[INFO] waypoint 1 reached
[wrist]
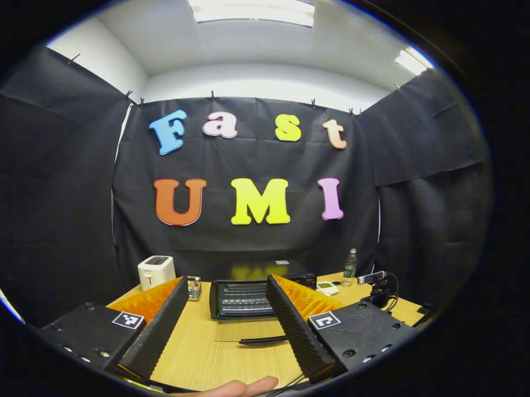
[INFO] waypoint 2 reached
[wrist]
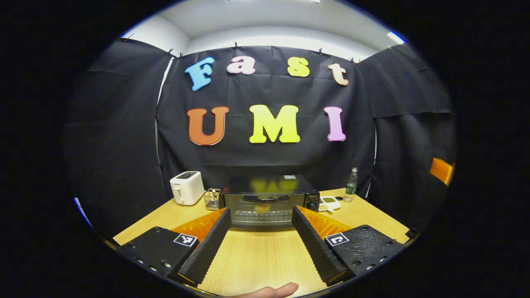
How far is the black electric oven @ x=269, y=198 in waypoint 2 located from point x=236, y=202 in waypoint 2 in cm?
It comes to 10.3 cm.

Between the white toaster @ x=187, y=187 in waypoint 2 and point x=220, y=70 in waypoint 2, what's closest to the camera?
The white toaster @ x=187, y=187 in waypoint 2 is in front.

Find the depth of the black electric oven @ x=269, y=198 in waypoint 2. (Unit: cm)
Somewhere near 36.4 cm.

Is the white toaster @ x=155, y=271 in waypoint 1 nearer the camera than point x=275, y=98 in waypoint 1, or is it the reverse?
The white toaster @ x=155, y=271 in waypoint 1 is closest.

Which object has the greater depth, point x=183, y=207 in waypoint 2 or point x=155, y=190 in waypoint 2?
Point x=155, y=190 in waypoint 2 sits farther back.

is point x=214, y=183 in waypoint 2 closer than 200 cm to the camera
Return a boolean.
True

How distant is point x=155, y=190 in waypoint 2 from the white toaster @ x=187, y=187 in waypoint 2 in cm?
They're about 46.5 cm apart.

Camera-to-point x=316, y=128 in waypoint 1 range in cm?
112.9 cm, roughly.

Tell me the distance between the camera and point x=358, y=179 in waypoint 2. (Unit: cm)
Close to 78.2 cm.

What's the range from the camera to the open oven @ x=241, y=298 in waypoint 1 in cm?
Around 52.6 cm.

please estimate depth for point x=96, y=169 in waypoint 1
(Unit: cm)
Roughly 57.5 cm from the viewpoint.

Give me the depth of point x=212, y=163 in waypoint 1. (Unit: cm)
Maybe 92.4 cm.

